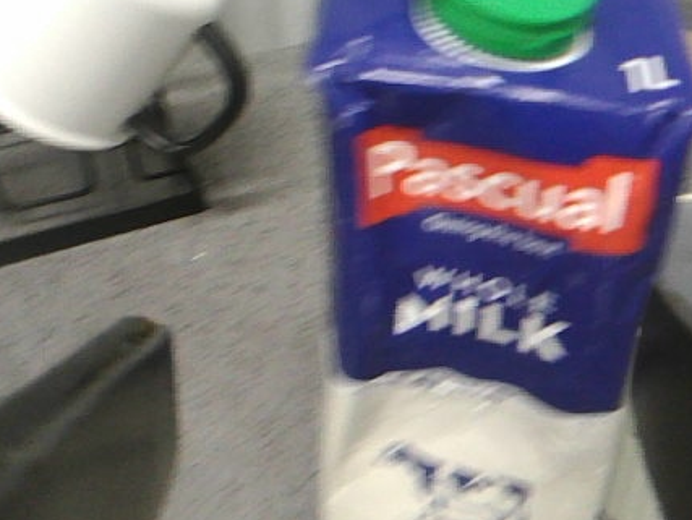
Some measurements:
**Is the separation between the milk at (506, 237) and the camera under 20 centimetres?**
Yes

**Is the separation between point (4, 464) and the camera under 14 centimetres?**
Yes

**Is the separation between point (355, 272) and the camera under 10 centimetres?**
No

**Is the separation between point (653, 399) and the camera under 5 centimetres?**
No

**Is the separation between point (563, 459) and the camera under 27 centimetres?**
Yes

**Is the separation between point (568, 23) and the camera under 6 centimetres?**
No

